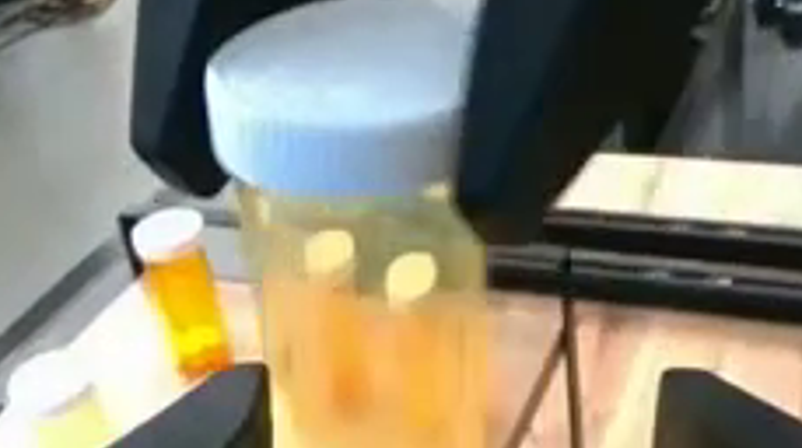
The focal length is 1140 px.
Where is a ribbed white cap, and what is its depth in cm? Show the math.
Pixel: (330, 82)
Edges: (208, 96), (464, 96)
Size in the image = 464 - 208 = 256 px
Physical size ≈ 2.2 cm
Depth = focal length × physical size / size in the image = 1140 × 2.2 / 256 = 9.8 cm
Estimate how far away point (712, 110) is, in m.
2.459
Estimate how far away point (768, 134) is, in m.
2.368
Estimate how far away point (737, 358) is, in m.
0.629
